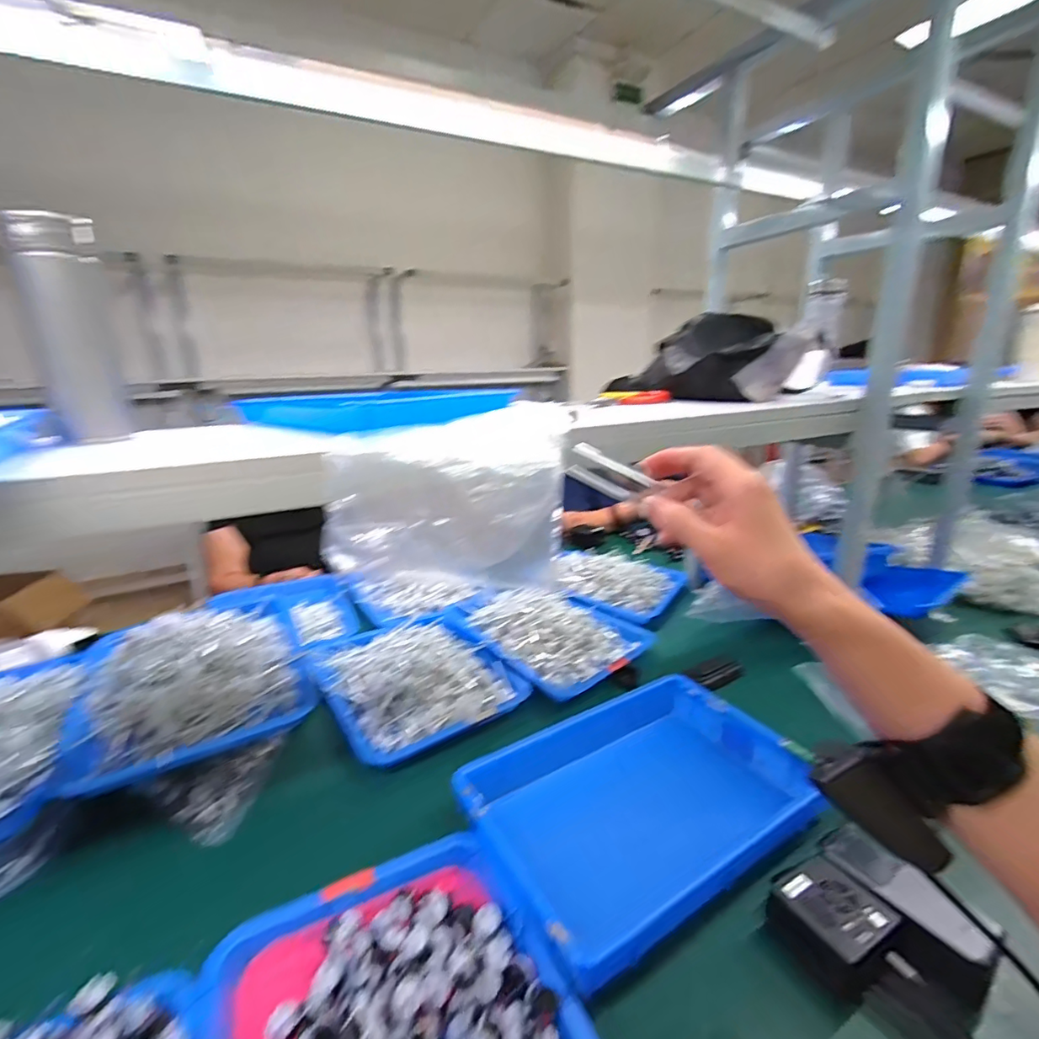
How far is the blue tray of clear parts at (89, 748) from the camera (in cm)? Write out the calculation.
Edges: (52, 776), (316, 686)
Actual span: about 34.9 cm
Span in the image = sqrt((316 - 52)^2 + (776 - 686)^2) = 279 px
Focal length: about 530 px
Depth = focal length * actual span / span in the image = 530 * 34.9 / 279 = 66.3 cm
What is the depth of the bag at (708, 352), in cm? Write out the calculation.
Edges: (606, 391), (811, 338)
Actual span: about 34.4 cm
Span in the image = sqrt((811 - 606)^2 + (391 - 338)^2) = 212 px
Depth = focal length * actual span / span in the image = 530 * 34.4 / 212 = 86.0 cm
